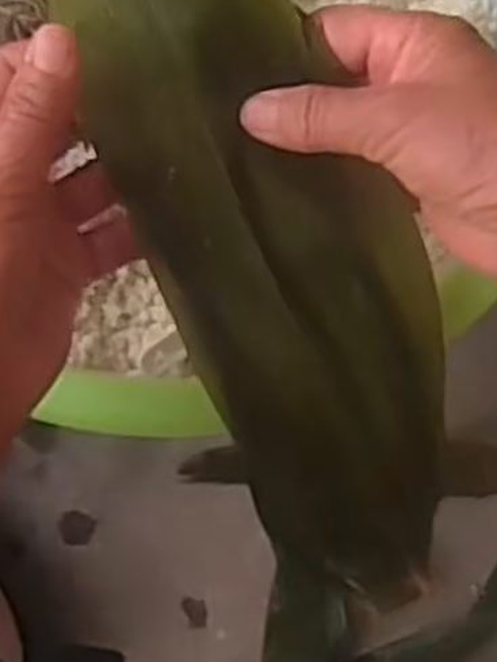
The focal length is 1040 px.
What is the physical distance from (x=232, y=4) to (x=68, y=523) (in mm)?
528

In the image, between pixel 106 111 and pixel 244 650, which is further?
pixel 244 650

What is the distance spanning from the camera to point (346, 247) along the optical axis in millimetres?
390

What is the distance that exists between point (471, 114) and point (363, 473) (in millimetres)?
165

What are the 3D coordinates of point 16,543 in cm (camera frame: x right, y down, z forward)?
(-17.2, 15.7, 78.5)

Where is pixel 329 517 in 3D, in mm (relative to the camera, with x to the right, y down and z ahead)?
(33, 75, 422)

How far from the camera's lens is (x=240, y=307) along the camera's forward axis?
15.36 inches

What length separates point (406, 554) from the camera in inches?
17.09

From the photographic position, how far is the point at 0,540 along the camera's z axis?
2.575ft

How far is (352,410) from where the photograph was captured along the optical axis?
16.23 inches

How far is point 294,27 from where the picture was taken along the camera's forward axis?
0.359 meters

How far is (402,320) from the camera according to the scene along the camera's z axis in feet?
1.314

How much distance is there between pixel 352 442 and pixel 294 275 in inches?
2.93

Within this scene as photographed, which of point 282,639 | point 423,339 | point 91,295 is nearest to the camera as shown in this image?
point 423,339

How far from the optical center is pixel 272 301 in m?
0.390

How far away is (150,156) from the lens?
0.363 meters

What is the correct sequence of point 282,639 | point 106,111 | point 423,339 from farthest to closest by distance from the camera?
point 282,639 → point 423,339 → point 106,111

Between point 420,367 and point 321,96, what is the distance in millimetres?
122

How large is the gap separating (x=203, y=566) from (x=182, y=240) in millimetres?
455

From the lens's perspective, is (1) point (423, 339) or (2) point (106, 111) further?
(1) point (423, 339)

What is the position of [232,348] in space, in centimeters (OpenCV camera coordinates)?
(-0.6, 0.7, 39.7)

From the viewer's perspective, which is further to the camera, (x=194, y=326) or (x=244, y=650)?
(x=244, y=650)

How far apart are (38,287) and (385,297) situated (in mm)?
132
